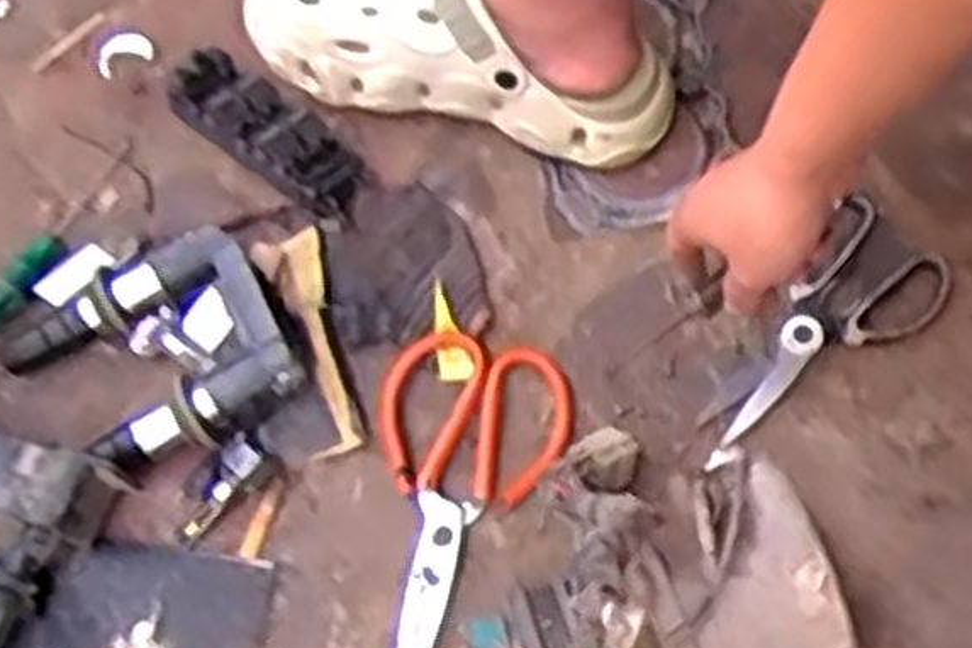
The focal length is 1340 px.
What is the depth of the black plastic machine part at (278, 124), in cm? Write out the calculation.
Edges: (175, 65), (356, 197)
Actual span ≈ 13.7 cm
Span in pixels = √((356 − 175)² + (197 − 65)²) = 224 px
Depth = focal length × actual span / span in pixels = 1340 × 13.7 / 224 = 82.0 cm
